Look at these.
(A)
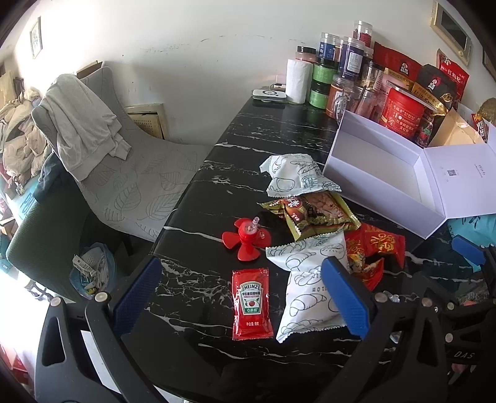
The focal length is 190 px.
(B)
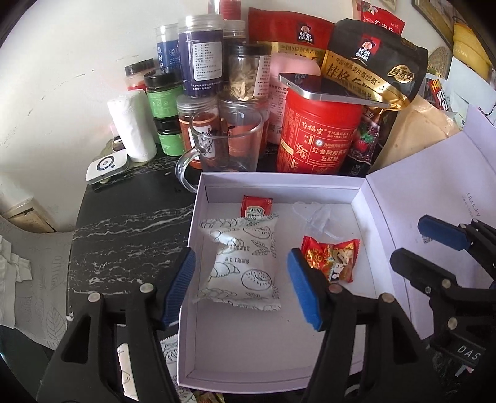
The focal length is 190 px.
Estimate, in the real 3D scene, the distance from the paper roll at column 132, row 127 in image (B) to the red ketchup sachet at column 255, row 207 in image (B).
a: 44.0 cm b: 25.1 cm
b

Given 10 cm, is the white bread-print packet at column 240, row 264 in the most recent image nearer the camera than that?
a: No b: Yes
a

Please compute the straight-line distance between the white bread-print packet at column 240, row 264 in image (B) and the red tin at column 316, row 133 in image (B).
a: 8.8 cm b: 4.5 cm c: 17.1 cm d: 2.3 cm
c

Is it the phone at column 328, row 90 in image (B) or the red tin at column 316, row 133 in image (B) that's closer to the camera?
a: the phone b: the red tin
a

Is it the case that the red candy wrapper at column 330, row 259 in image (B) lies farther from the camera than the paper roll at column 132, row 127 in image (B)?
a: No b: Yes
a

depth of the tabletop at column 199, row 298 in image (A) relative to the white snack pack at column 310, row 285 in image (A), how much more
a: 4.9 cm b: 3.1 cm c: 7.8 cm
a

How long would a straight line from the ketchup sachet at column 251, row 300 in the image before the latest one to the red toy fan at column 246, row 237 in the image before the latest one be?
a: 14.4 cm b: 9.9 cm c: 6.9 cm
c

